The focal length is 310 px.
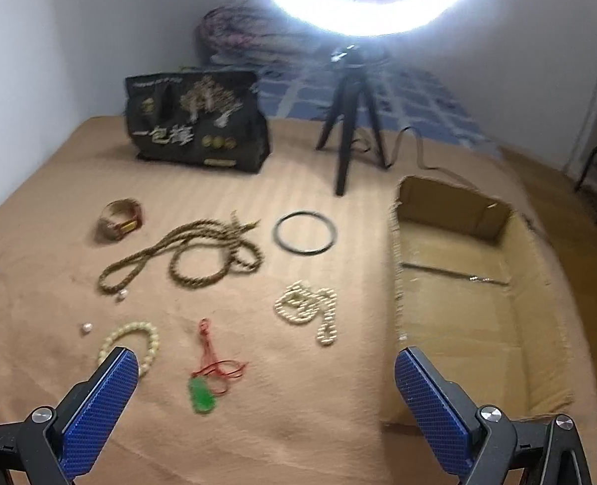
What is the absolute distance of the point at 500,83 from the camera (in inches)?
49.19

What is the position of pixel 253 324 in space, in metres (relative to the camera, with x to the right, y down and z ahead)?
(-0.039, 0.073, 0.261)

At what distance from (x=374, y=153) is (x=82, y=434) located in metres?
0.533

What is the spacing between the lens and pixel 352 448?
0.620 ft

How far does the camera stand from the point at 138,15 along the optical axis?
62.3 cm

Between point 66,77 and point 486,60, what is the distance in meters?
1.798

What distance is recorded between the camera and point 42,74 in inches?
15.66

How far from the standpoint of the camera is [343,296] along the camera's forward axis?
289 mm

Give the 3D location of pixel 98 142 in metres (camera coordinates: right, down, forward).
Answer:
(-0.408, -0.216, 0.513)

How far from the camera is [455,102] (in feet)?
3.033

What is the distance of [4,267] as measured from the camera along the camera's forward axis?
27.5cm

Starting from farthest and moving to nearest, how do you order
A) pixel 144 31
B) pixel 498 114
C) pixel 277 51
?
1. pixel 498 114
2. pixel 277 51
3. pixel 144 31

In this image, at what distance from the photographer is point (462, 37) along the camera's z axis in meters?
1.144

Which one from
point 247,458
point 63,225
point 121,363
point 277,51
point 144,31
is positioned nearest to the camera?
point 121,363

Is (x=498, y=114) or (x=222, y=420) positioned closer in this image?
(x=222, y=420)

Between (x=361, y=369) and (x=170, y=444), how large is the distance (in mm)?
165

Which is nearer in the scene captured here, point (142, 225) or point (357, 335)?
point (357, 335)

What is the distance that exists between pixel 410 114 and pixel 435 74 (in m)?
0.926

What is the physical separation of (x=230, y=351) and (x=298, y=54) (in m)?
1.103

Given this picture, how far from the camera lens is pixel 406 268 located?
312mm

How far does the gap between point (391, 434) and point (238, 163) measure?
38.7 cm

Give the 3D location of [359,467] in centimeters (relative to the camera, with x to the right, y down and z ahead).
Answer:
(5.0, 16.4, 17.8)

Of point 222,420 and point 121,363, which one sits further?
point 222,420
